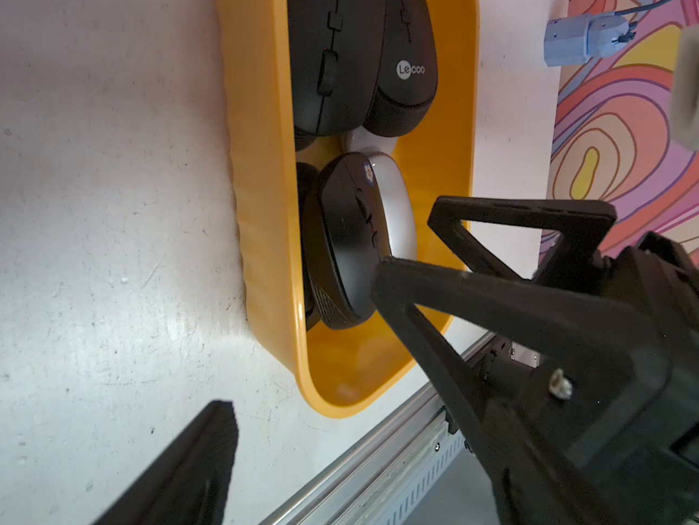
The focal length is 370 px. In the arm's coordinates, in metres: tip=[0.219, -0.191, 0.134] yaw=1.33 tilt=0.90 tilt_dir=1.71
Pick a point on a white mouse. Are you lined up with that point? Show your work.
White mouse: at (386, 171)
Spot straight below the gripper: (162, 298)
Offset right in the picture ~ 0.127 m
Offset up in the picture ~ 0.052 m
Picture right, in the arm's axes = (cos(yaw), sin(yaw)) = (cos(1.33), sin(1.33)) = (0.238, 0.971)
Picture up, in the arm's axes = (-sin(yaw), cos(yaw)) = (-0.971, 0.238)
Move = offset right * picture right + offset up * picture up = 0.127 * (0.238, 0.971) + 0.052 * (-0.971, 0.238) = (-0.020, 0.136) m
New position = tip + move = (0.219, -0.191) + (-0.020, 0.136) = (0.199, -0.055) m
Distance to move = sqrt((-0.020)**2 + 0.136**2) = 0.137 m
Lined up (within 0.02 m)? 0.137 >= 0.02, so no
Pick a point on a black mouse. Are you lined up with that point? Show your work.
Black mouse: at (343, 214)
Spot straight below the gripper: (162, 298)
Offset right in the picture ~ 0.071 m
Offset up in the picture ~ 0.035 m
Picture right, in the arm's axes = (cos(yaw), sin(yaw)) = (cos(1.33), sin(1.33)) = (0.238, 0.971)
Picture up, in the arm's axes = (-sin(yaw), cos(yaw)) = (-0.971, 0.238)
Move = offset right * picture right + offset up * picture up = 0.071 * (0.238, 0.971) + 0.035 * (-0.971, 0.238) = (-0.017, 0.077) m
New position = tip + move = (0.219, -0.191) + (-0.017, 0.077) = (0.202, -0.114) m
Distance to move = sqrt((-0.017)**2 + 0.077**2) = 0.079 m
Lined up (within 0.02 m)? 0.079 >= 0.02, so no
